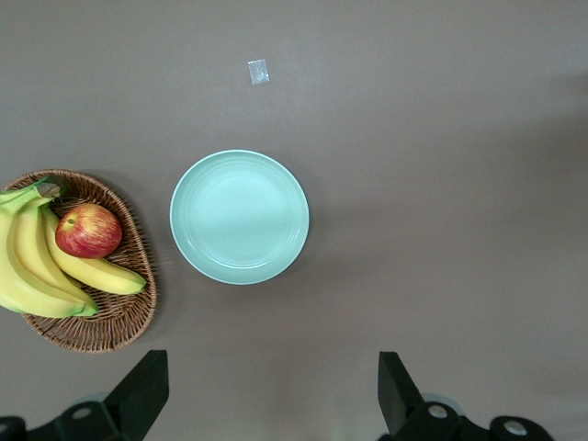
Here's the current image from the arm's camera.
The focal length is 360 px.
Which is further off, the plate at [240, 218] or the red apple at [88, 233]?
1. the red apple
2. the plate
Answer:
2.
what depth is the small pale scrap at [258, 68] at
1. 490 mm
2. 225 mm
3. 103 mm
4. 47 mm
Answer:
1.
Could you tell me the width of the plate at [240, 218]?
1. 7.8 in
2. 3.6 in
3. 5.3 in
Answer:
1.
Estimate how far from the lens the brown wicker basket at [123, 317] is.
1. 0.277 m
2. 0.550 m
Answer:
2.
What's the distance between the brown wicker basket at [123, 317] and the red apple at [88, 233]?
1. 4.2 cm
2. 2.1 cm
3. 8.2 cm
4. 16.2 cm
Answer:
4.
